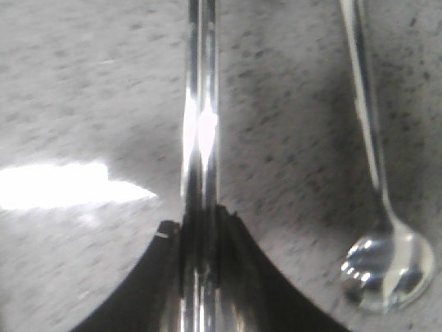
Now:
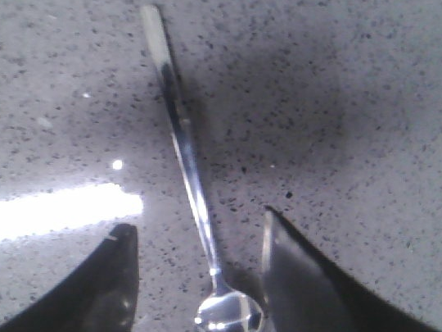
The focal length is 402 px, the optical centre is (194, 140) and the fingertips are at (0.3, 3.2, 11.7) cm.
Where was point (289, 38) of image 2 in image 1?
out of view
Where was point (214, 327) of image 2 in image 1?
[359, 277]
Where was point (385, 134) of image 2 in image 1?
out of view
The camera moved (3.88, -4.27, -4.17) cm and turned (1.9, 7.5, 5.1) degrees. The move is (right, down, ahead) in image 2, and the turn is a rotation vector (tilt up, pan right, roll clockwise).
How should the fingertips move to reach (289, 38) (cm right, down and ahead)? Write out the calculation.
Same point in image 1: out of view, so can't triangulate
Depth ≈ 19.4 cm
Right of the camera = (x − centre x) × depth / focal length = (289 − 194) × 19.4 / 402 = 4.6 cm
Down from the camera = (y − centre y) × depth / focal length = (38 − 140) × 19.4 / 402 = -4.9 cm
From the fingertips = (right, down, depth) − fingertips = (4.6, -4.9, 19.4) − (0.3, 3.2, 11.7) = (4.3, -8.1, 7.7) cm
Between the fingers? no
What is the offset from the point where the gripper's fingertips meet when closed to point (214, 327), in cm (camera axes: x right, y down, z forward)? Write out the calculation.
Same point in image 1: (359, 277)
Lens distortion: small
Without the rotation = (359, 277) rotated by (-1.9, -7.5, -5.1) degrees = (313, 273)
Disparity in x = 313 − 214 = 99 px
Pixels from centre = 313 − 194 = 119 px
Depth = (focal length × move right − pixels from centre × move ahead) / disparity = (402 × 3.88 − 119 × (-4.17)) / 99 = (1559.76 − (-496.23)) / 99 = 2055.99 / 99 = 20.8 cm
Right of the camera = (x − centre x) × depth / focal length = (214 − 194) × 20.8 / 402 = 1.0 cm
Down from the camera = (y − centre y) × depth / focal length = (327 − 140) × 20.8 / 402 = 9.7 cm
From the fingertips = (right, down, depth) − fingertips = (1.0, 9.7, 20.8) − (0.3, 3.2, 11.7) = (0.7, 6.5, 9.1) cm
Between the fingers? no
